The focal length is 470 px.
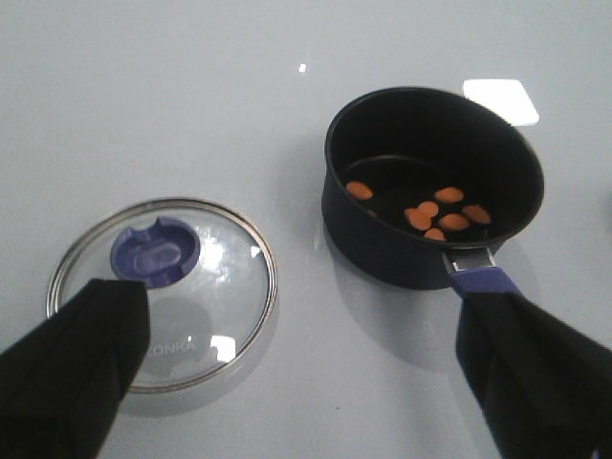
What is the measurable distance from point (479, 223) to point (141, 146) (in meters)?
0.332

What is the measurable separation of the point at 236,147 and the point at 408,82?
22.7cm

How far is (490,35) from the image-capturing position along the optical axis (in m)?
0.634

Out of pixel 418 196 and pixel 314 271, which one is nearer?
pixel 314 271

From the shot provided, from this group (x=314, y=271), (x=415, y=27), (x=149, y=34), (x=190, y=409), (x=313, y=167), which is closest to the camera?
(x=190, y=409)

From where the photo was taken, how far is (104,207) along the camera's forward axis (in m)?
0.421

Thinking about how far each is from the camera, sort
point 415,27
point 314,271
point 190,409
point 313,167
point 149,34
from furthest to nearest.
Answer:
point 415,27 → point 149,34 → point 313,167 → point 314,271 → point 190,409

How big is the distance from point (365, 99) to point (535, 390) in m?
0.351

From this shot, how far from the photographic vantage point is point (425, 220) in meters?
0.426

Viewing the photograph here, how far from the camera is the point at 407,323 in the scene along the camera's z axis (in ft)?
1.231

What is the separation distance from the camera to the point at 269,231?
419 millimetres

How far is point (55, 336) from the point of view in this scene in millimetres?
92

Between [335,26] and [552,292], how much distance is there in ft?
1.365

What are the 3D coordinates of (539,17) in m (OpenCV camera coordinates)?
(0.332, -0.271, 0.674)

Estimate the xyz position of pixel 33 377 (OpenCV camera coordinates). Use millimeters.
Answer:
(-46, 29, 80)

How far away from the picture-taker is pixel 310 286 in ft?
1.278

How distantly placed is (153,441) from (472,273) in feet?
0.783

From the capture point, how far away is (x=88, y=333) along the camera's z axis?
0.092 metres

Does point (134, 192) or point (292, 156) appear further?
point (292, 156)

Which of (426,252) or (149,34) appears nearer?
(426,252)

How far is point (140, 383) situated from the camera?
0.334 meters

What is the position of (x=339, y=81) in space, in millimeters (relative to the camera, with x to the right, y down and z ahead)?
(39, -148, 550)

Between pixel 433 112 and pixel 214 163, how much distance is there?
21.2 cm
